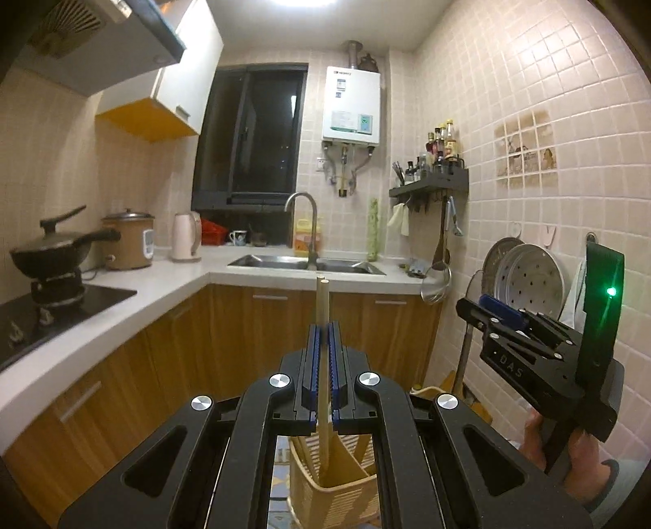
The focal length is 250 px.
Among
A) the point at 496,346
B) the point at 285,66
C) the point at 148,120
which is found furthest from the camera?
the point at 285,66

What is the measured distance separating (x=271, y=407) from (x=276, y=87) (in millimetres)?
1860

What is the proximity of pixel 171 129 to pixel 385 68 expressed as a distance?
1.406 m

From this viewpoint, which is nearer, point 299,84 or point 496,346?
point 496,346

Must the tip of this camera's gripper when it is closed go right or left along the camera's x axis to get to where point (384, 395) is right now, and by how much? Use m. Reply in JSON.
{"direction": "right", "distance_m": 0.019}

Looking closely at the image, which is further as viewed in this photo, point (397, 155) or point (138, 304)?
point (397, 155)

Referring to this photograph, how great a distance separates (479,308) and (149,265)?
1.174 m

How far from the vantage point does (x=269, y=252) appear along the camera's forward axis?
4.705 ft

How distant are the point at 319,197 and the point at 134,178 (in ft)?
3.666

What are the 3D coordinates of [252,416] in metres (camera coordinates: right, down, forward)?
(-0.021, 0.043, 0.061)

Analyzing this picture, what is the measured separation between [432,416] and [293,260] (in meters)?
1.289

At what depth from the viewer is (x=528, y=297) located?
21.51 inches

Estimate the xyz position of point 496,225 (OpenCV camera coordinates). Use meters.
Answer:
(0.584, -0.148, 0.712)

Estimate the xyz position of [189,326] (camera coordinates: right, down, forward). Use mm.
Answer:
(-487, 205, 782)

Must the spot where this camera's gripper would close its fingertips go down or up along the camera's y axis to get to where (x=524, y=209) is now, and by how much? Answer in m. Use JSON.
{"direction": "up", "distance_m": 0.214}

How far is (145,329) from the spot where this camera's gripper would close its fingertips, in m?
0.609

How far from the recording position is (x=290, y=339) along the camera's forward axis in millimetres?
1020

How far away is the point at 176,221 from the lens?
3.370ft

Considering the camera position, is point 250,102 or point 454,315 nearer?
point 454,315

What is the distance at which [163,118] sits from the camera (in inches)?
31.75

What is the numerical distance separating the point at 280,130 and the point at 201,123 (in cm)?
53.9

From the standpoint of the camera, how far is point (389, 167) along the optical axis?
4.484 ft

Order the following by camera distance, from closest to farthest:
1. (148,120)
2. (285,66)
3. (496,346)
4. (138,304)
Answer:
(496,346), (138,304), (148,120), (285,66)

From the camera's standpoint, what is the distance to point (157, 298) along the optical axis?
22.05 inches

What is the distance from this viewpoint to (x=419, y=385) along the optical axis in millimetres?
1119

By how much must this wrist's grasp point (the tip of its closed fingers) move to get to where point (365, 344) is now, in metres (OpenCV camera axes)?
(0.170, 0.298, 0.929)

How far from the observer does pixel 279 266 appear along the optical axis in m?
1.260
